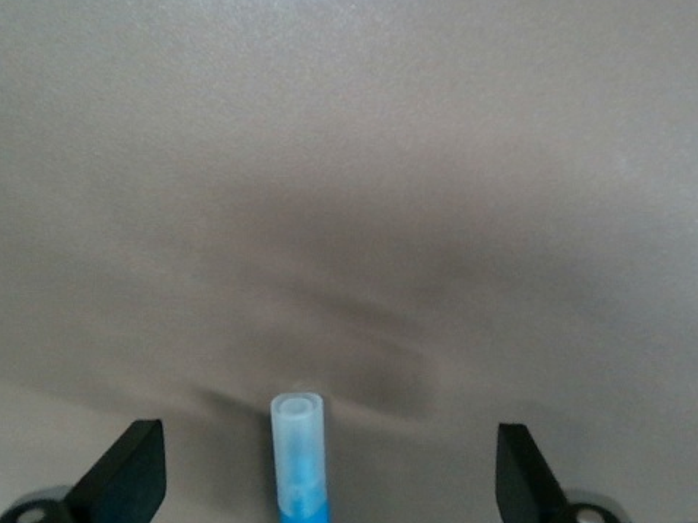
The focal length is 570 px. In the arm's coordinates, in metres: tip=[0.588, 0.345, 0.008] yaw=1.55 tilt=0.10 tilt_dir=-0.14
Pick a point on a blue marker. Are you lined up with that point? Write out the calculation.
Blue marker: pixel (298, 430)
Where the gripper would land: (339, 415)
Error right in the picture ≈ -0.012 m
Error up in the picture ≈ -0.001 m
Picture right, in the arm's axes = (cos(yaw), sin(yaw)) = (cos(1.55), sin(1.55)) = (0.021, 1.000)
Picture up, in the arm's axes = (-sin(yaw), cos(yaw)) = (-1.000, 0.021)
Move = error right × picture right + error up × picture up = -0.012 × (0.021, 1.000) + (-0.001) × (-1.000, 0.021) = (0.001, -0.012) m
Target = tip + move = (0.588, 0.345) + (0.001, -0.012) = (0.589, 0.333) m
Distance to move = √(0.001² + (-0.012)²) = 0.012 m
Lined up (within 0.02 m)? 0.012 < 0.02, so yes
